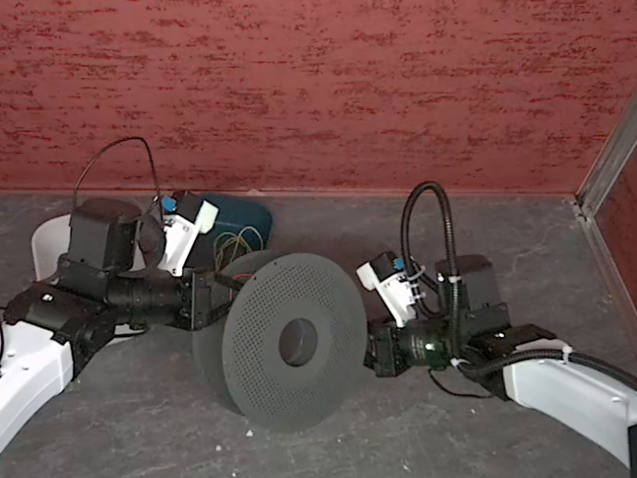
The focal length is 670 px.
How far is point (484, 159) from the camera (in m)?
1.20
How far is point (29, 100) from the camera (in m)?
1.11
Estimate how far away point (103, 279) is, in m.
0.62
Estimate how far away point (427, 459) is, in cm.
92.5
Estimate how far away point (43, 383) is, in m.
0.55
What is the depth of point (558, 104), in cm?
111.0
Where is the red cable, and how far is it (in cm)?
(485, 471), 91.6 cm
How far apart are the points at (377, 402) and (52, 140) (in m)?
0.71
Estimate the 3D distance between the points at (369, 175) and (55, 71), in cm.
57.9
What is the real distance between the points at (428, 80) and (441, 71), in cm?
2.4
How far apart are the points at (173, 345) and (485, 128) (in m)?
0.65
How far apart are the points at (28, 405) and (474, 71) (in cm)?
85.5
